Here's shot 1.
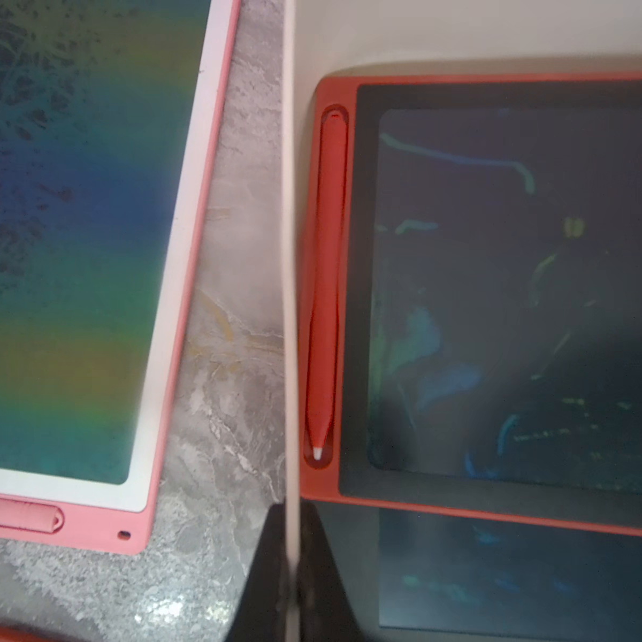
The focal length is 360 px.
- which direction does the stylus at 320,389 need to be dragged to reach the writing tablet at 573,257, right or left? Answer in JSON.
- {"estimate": "right"}
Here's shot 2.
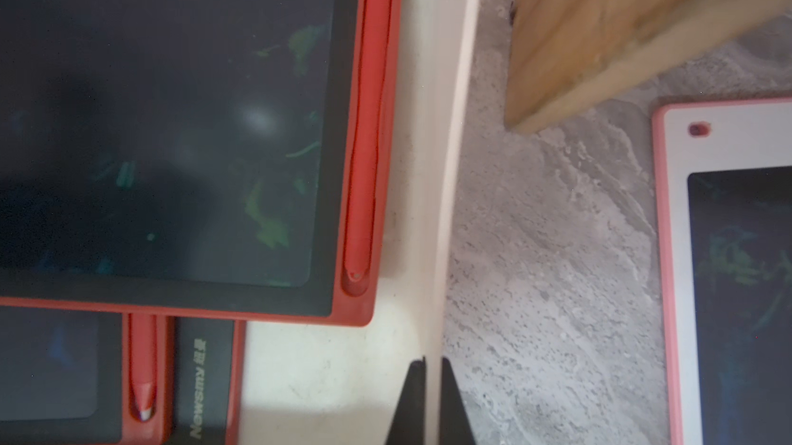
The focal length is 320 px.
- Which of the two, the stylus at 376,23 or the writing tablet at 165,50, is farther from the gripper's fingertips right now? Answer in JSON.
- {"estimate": "writing tablet"}
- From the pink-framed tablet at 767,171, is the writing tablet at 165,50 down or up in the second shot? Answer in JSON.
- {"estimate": "up"}
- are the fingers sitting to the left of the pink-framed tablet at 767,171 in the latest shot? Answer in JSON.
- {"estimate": true}
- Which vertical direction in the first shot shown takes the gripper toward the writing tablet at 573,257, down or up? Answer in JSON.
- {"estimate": "up"}
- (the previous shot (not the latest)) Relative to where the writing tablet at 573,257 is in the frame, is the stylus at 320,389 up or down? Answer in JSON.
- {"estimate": "down"}
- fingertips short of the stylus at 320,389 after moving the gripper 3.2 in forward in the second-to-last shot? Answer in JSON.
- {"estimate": false}
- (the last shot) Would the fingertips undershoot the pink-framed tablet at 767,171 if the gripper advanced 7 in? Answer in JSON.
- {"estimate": false}
